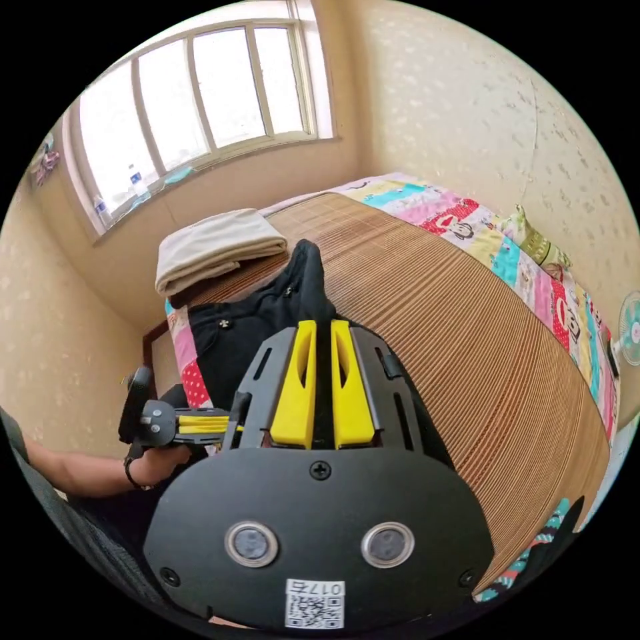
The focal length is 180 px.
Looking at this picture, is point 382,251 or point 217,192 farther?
point 217,192

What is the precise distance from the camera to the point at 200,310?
0.503m

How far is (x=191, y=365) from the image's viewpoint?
40.2 centimetres

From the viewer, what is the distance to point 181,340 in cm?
45.1

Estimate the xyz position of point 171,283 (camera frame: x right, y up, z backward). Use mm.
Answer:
(-472, 140, -471)

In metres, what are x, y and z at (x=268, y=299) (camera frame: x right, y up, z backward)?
(-0.135, 0.073, -0.482)

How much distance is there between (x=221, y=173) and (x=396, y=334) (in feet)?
5.382

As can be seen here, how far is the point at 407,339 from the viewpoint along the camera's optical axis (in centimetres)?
40.5

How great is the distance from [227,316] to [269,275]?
0.646 feet

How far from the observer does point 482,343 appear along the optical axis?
372 millimetres

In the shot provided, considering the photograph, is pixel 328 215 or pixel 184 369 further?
pixel 328 215

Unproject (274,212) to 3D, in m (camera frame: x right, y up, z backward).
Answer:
(-0.241, 0.622, -0.878)

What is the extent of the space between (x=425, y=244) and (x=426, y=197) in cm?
73.9

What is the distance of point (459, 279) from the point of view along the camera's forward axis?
0.502 m

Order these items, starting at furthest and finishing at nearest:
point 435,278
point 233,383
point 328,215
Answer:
1. point 328,215
2. point 435,278
3. point 233,383

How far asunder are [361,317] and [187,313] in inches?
21.12

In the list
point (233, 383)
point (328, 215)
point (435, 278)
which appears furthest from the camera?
point (328, 215)

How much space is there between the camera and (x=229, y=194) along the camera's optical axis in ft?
3.804

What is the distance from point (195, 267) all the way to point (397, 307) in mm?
603

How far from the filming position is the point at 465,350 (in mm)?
369

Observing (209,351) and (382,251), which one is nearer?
(209,351)

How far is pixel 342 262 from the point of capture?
1.909 ft

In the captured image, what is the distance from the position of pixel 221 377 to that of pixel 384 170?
7.160ft
